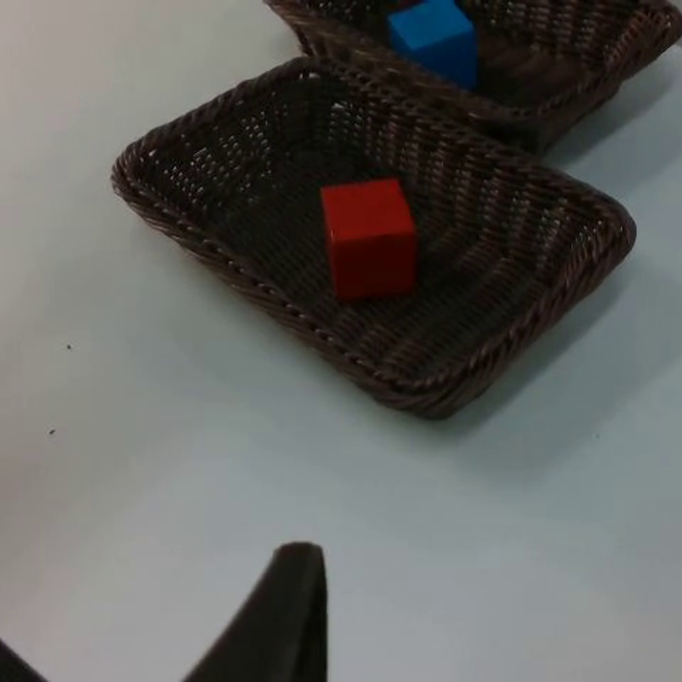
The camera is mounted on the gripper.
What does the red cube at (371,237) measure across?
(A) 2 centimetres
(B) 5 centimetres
(B) 5 centimetres
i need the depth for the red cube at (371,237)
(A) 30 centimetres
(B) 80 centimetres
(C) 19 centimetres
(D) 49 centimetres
(D) 49 centimetres
